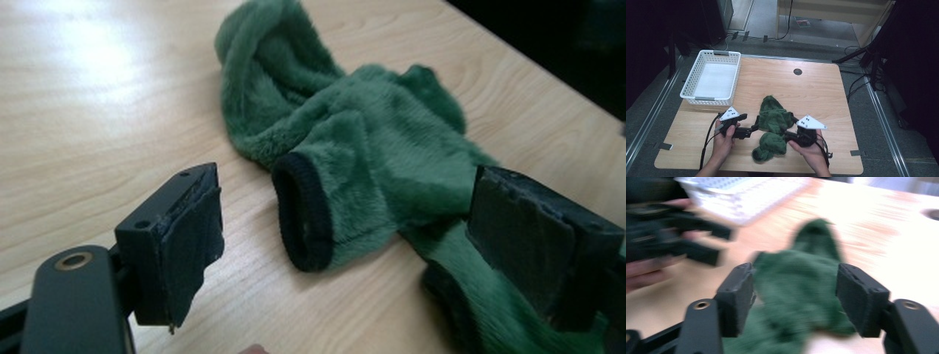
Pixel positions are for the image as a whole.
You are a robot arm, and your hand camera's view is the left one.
<question>How far does the dark-edged cuff located at (302,214) extend at its longest? Give it in m. No need to be exact.</question>
<answer>0.05</answer>
